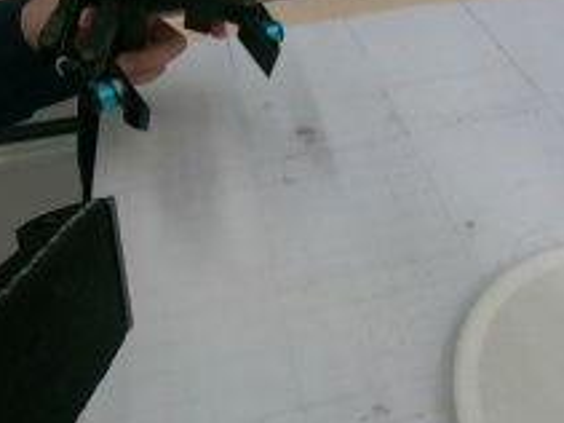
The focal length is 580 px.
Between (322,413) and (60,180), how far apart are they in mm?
1325

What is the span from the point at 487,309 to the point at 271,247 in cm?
14.6

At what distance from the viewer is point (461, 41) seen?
0.54 meters

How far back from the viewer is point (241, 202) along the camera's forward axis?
42.8 cm

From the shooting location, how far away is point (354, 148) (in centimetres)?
45.4

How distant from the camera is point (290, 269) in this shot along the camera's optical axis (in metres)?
0.38

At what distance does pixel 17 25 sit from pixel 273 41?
0.593 feet

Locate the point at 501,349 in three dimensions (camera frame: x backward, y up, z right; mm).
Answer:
(-306, -75, 119)

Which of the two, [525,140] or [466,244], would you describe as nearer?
[466,244]

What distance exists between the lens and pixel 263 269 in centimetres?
38.3

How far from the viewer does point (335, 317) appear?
35.0 cm

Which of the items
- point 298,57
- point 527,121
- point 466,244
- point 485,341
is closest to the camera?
point 485,341

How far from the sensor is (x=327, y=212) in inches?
16.18

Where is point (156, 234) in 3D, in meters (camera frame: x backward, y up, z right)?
(-0.417, -0.016, -0.086)

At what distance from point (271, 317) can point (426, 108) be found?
0.23m

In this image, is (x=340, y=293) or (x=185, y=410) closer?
(x=185, y=410)

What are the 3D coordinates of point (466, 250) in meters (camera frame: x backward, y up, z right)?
(-0.371, -0.025, 0.121)

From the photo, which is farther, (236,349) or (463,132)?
(463,132)

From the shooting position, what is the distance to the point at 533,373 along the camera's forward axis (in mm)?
294

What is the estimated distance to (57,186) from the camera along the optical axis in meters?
1.49

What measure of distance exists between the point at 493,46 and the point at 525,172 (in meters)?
0.17

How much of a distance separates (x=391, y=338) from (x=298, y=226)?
108 mm

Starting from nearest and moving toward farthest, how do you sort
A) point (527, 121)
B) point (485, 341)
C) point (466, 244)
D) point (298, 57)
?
point (485, 341) → point (466, 244) → point (527, 121) → point (298, 57)
